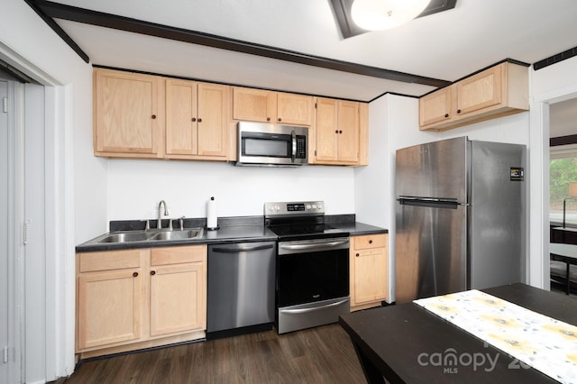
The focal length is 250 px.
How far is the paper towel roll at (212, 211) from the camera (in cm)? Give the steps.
Edge pixels: (212, 196), (211, 230)
Real size ≈ 33.7 cm
Size in pixels = √((212 - 211)² + (230 - 196)²) = 34 px
Distance from the camera = focal length · real size / size in pixels = 250 · 33.7 / 34 = 247.8 cm
